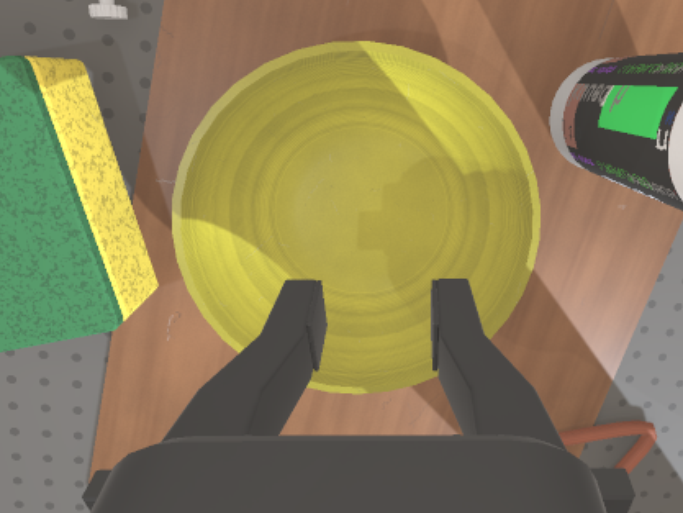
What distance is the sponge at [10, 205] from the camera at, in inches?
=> 7.2 inches
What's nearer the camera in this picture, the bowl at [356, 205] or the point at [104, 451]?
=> the bowl at [356, 205]
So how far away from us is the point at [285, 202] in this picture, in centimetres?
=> 21.6 centimetres
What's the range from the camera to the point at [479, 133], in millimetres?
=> 186 millimetres
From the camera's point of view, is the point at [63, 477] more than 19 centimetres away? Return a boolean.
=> true
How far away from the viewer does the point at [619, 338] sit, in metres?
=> 0.235 metres
